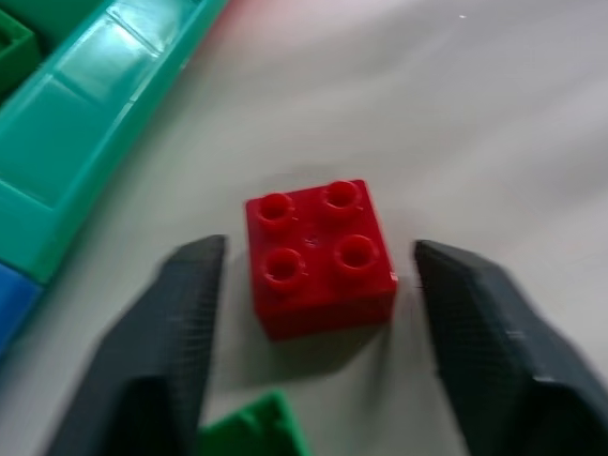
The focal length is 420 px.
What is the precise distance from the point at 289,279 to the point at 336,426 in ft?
0.122

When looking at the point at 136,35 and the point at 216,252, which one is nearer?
the point at 216,252

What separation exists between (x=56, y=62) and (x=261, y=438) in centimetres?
11.0

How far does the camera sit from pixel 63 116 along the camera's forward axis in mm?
111

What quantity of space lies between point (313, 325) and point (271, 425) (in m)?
0.024

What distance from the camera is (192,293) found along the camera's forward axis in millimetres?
76

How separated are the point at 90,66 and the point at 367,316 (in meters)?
0.102

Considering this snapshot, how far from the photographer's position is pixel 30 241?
0.343ft

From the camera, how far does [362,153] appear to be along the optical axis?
0.469 feet

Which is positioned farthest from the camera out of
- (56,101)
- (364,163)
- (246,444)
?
(364,163)

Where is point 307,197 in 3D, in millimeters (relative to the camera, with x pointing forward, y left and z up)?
(109, -1, 8)

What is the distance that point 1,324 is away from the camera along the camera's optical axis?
3.94 inches

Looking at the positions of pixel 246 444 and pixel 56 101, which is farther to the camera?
pixel 56 101

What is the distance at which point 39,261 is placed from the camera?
10.6 cm

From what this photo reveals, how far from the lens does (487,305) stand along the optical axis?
72mm

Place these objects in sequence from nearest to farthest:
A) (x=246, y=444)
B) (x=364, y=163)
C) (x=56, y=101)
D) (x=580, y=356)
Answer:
(x=580, y=356), (x=246, y=444), (x=56, y=101), (x=364, y=163)

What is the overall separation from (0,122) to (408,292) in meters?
0.113

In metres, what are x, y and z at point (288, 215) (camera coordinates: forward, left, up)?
(0.102, 0.004, 0.003)

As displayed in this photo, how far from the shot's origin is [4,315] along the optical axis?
101mm

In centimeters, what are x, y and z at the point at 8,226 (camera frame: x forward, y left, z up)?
(10.2, 7.4, 0.0)

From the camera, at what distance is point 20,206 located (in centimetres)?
10.4

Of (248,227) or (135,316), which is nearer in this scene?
(135,316)

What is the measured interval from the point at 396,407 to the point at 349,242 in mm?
41
